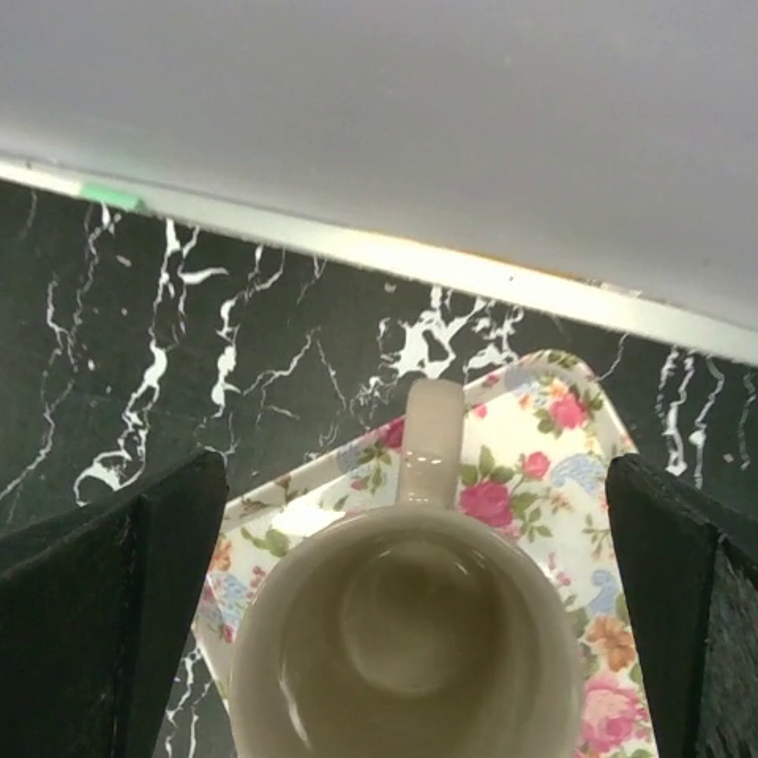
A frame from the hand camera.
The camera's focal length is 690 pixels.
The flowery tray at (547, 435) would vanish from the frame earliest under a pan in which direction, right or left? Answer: left
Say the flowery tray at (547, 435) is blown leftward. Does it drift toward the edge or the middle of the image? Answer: the middle
